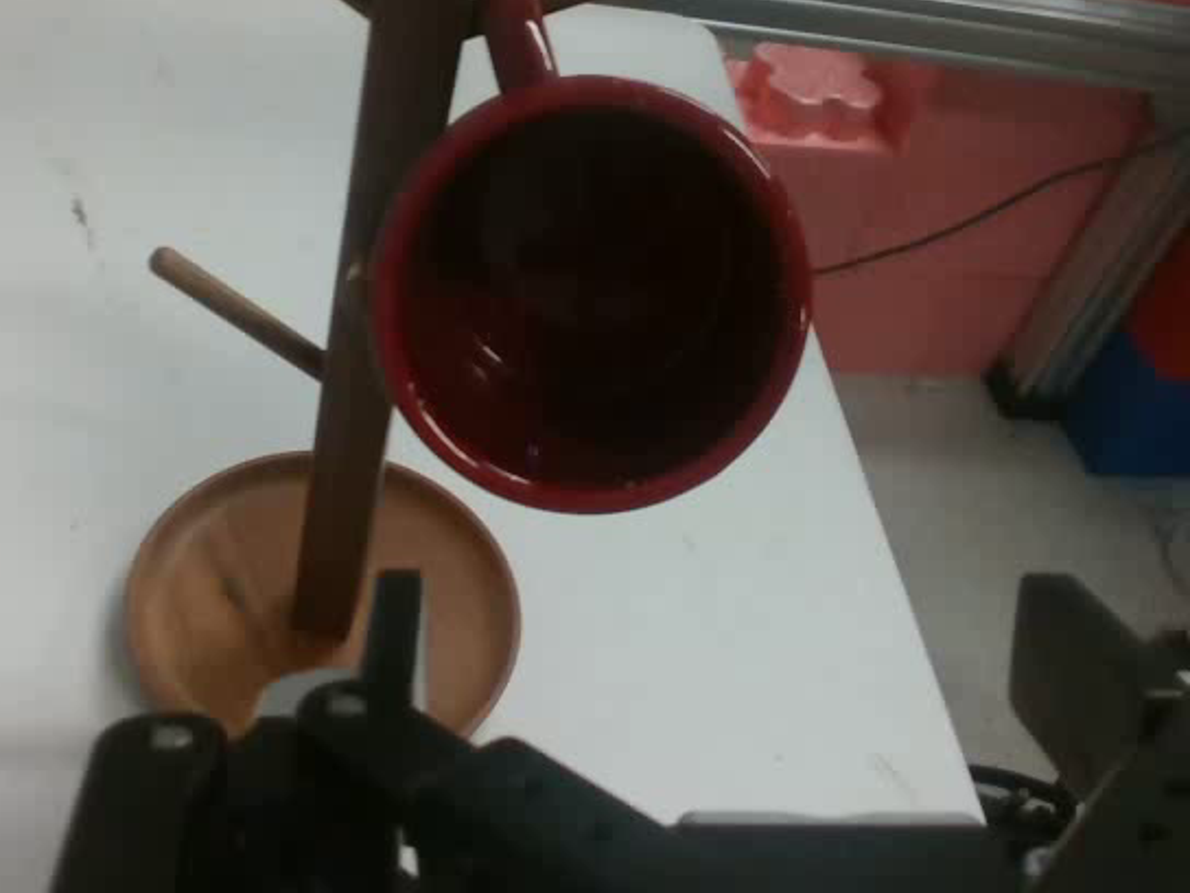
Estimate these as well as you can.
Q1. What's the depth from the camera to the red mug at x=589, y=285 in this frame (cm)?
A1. about 37.5 centimeters

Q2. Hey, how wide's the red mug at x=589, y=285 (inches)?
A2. about 3.8 inches

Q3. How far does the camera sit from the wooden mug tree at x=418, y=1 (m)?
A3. about 0.304 meters

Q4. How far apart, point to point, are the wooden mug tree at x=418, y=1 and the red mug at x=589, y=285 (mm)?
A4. about 104 millimeters

